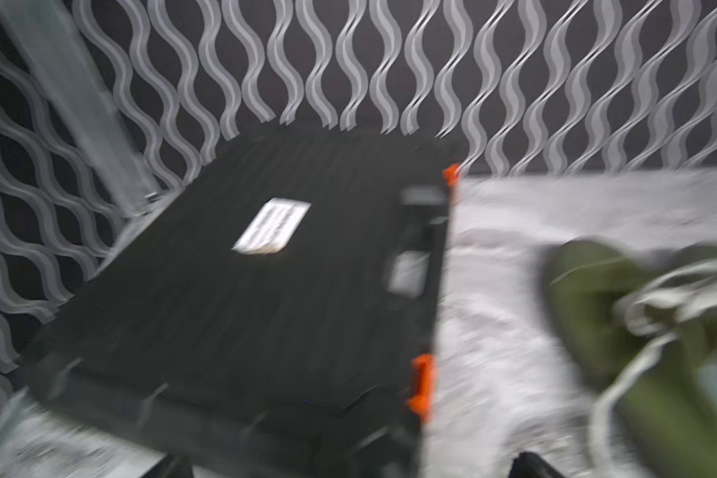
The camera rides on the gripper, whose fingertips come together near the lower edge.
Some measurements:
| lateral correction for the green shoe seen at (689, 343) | Right. |
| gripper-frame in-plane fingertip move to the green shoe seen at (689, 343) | Right by 208 mm; down by 36 mm. |
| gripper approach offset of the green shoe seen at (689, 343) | 108 mm. |
